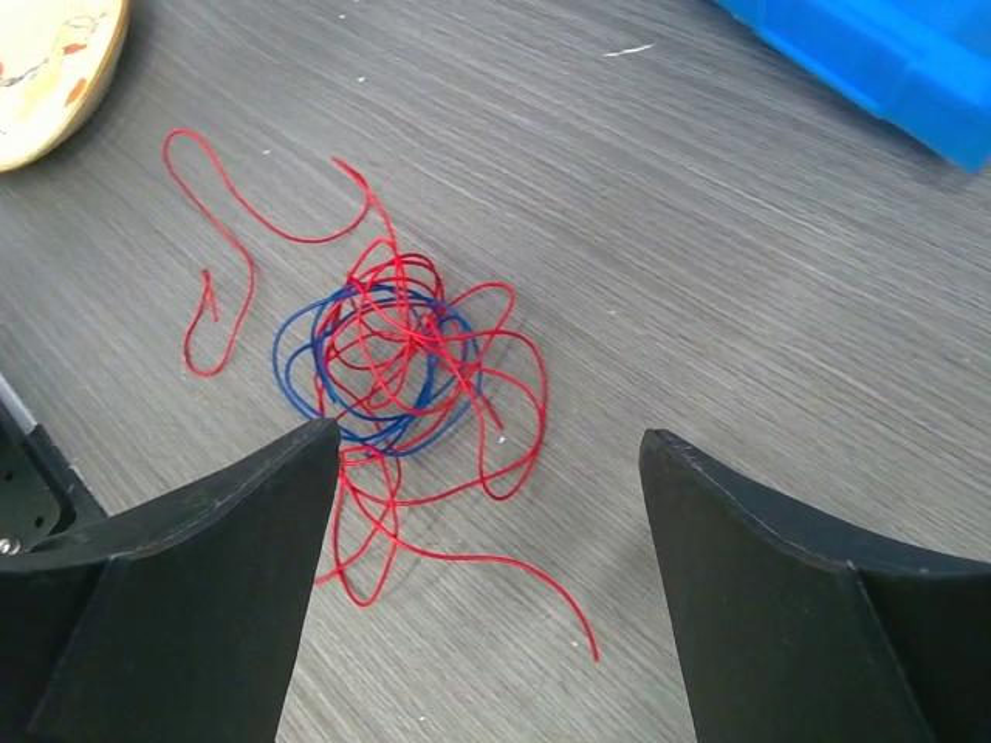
(1) What is the separation between the fingertips and the blue bin near (909, 61)? Use centimeters. Format: JSON
Solution: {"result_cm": 21.4}
